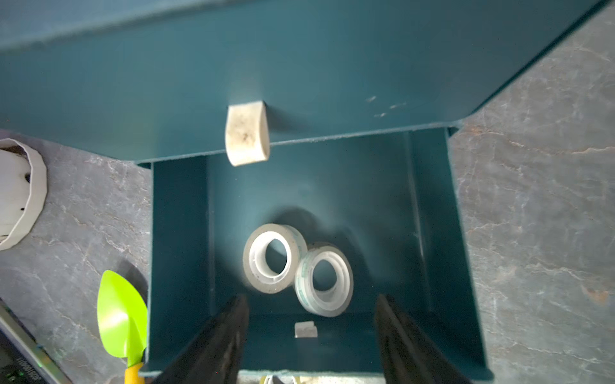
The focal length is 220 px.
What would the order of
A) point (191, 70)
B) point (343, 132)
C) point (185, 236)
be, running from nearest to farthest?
point (191, 70) < point (343, 132) < point (185, 236)

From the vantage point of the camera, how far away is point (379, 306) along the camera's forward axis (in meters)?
0.09

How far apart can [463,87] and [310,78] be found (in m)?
0.05

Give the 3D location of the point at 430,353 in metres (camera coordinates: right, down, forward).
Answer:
(0.036, 0.046, 0.064)

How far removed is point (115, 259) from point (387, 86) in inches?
14.99

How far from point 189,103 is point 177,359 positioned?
0.245 feet

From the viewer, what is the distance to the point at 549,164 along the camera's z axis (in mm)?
228

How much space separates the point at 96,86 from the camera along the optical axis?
64mm

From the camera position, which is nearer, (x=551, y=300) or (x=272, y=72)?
(x=272, y=72)

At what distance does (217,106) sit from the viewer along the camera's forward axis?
0.08 m

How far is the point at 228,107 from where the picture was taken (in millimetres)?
78

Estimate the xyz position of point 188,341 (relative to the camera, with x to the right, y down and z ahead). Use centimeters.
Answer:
(-9.1, 10.8, 16.2)

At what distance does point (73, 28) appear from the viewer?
0.05m

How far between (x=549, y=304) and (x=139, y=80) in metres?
0.35

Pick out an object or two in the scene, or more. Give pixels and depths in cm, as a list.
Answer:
- drawer (179, 233): 16.0 cm

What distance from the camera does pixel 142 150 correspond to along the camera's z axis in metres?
0.11

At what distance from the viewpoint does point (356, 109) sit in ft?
0.28

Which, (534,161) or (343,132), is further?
(534,161)
